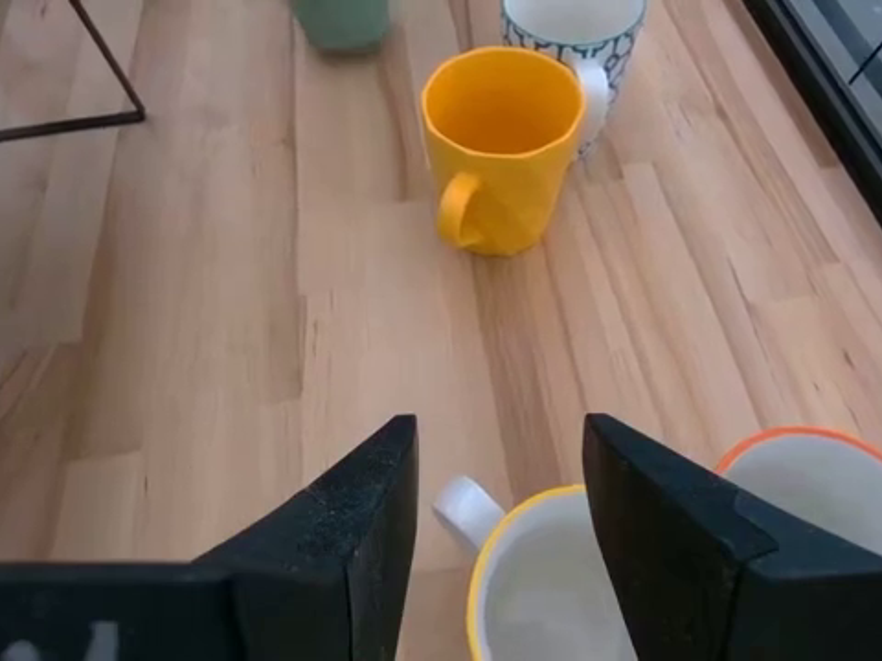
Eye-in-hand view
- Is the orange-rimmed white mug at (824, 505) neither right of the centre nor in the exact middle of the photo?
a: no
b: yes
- a
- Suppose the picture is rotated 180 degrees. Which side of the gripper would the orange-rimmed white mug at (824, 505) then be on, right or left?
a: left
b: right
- a
